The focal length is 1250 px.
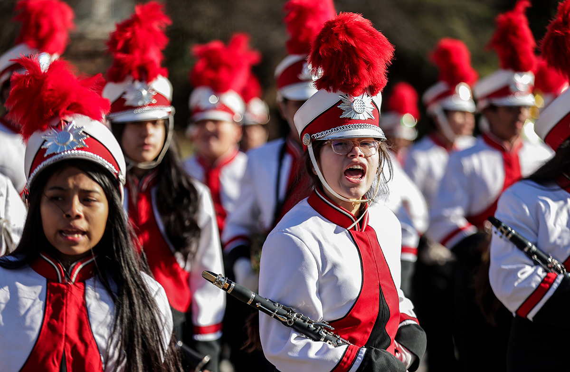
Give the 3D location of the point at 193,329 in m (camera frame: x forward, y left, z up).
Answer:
(7.32, 0.54, -0.84)

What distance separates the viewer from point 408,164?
14.8 m

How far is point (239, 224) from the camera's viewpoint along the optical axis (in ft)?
29.3

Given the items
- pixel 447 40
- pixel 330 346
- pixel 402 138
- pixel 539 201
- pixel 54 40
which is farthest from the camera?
pixel 402 138

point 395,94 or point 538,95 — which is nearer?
point 538,95

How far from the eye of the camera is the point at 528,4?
31.0 ft

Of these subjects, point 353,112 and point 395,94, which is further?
point 395,94

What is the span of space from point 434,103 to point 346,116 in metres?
10.4

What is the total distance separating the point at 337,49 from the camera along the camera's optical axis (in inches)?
194

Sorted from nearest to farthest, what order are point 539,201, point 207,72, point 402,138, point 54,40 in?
point 539,201
point 54,40
point 207,72
point 402,138

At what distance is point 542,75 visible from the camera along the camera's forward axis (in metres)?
13.2

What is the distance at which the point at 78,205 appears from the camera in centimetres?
510

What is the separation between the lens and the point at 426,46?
25891 millimetres

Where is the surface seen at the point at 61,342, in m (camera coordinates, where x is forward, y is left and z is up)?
(4.82, 0.86, -0.60)

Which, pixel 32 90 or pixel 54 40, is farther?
pixel 54 40

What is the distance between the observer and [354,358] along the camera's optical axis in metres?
4.58

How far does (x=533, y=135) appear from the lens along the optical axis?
13.7 meters

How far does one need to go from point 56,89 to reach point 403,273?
3754 mm

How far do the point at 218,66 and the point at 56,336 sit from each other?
755 centimetres

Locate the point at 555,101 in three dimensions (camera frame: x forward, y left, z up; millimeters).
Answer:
(6652, -1432, 446)

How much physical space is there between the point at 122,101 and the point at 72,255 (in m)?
2.39

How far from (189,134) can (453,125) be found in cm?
315

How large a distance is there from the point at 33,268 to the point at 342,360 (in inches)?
53.1
